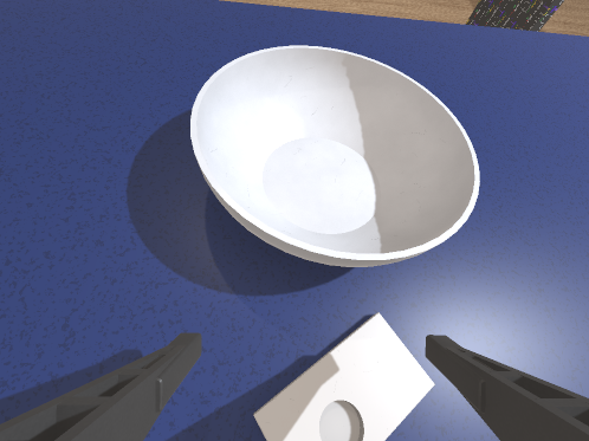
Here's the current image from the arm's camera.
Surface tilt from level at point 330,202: 0 deg
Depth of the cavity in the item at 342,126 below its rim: 60mm
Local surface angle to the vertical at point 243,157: 50 deg
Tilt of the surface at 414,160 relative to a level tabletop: 47 deg
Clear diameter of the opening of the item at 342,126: 194mm
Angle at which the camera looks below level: 58 deg
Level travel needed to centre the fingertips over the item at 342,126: 142mm
